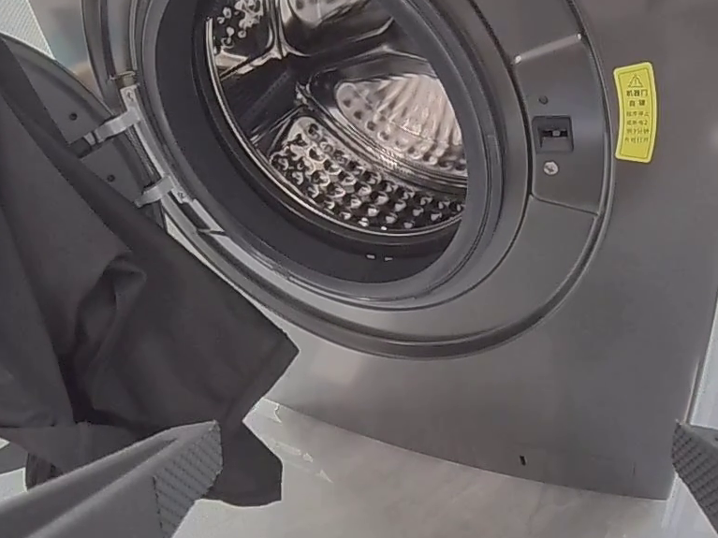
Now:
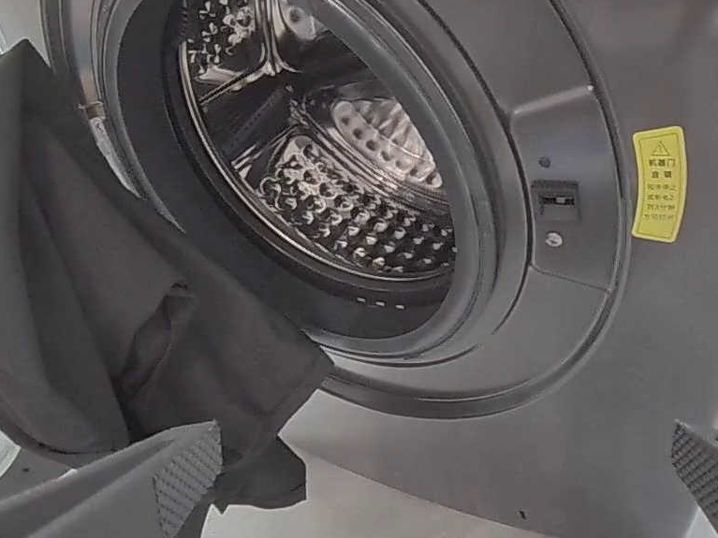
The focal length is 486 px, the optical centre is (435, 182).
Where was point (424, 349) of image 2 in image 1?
[433, 287]
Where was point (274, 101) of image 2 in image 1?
[282, 82]
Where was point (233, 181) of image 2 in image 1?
[250, 149]
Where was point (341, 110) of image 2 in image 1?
[343, 92]
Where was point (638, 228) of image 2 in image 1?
[620, 151]
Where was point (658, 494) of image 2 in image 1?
[648, 425]
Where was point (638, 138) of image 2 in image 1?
[618, 73]
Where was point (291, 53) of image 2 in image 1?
[298, 38]
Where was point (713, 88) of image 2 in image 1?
[674, 33]
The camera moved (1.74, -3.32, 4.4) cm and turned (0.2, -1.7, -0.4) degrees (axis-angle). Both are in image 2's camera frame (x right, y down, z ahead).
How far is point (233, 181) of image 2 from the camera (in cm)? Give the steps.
Match in image 1: (250, 149)
Lens distortion: too large to triangulate
Depth by eye: about 45.6 cm
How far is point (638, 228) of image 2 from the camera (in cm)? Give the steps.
Match in image 1: (620, 151)
Lens distortion: too large to triangulate
Depth by eye: about 20.0 cm
